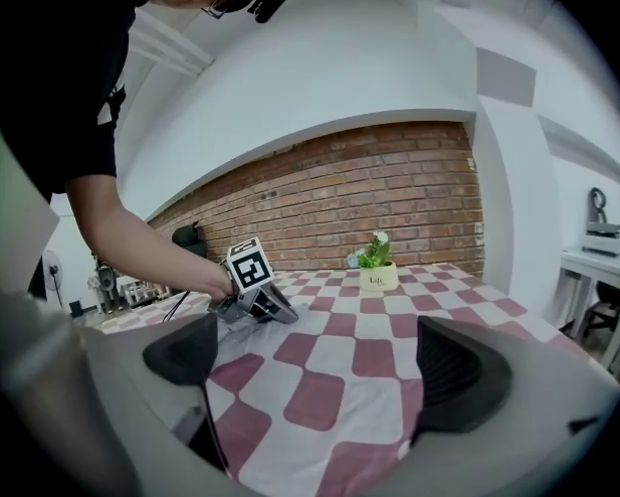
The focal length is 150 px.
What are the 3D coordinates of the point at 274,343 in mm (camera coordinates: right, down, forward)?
(-70, 189, 270)

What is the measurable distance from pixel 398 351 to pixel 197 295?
2.420ft

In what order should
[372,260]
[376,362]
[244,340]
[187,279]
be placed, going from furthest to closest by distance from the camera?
[372,260] > [244,340] > [187,279] > [376,362]

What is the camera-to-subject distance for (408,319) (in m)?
0.274

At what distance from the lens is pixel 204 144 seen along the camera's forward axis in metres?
0.807

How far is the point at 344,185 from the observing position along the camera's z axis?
27.14 inches

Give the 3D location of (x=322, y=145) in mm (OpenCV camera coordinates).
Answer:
(61, -533, 692)

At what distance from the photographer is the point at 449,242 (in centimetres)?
55.2

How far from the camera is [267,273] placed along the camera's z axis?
26.0 cm

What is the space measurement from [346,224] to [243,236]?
649 millimetres

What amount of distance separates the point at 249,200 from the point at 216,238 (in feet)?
1.403

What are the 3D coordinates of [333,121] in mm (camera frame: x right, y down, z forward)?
(98, -546, 532)

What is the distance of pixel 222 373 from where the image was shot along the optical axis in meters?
0.189

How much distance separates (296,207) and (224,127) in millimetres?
725

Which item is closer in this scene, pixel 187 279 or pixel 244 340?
pixel 187 279

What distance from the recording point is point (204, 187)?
103.2cm

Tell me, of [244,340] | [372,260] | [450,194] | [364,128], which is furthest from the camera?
[364,128]

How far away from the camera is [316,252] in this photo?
2.573 ft

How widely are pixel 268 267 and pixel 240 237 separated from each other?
2.617 feet

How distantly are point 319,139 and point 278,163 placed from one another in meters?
0.260

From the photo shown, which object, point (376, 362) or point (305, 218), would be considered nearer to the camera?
point (376, 362)

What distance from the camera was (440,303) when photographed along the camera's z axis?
0.293 meters
